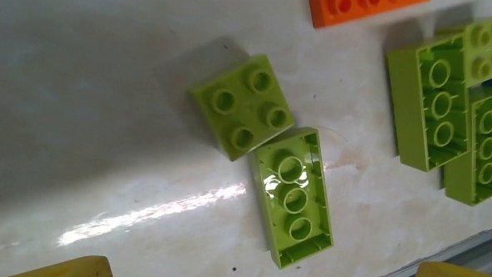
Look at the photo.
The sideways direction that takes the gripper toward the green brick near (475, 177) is right.
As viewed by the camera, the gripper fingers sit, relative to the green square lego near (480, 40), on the left.
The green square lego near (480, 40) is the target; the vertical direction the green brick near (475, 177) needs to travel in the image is up.
